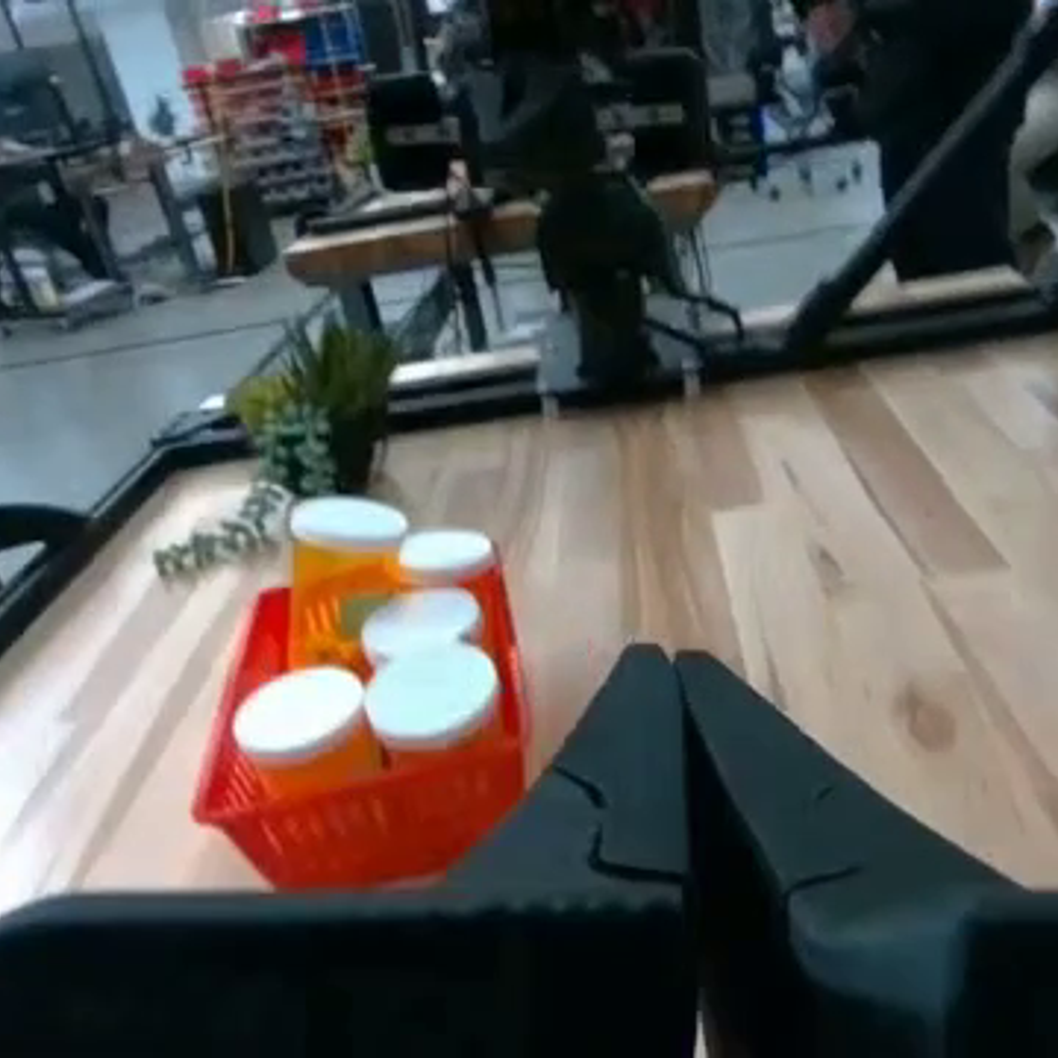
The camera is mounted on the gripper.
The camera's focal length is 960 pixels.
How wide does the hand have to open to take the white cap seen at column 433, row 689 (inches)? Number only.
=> 1.7
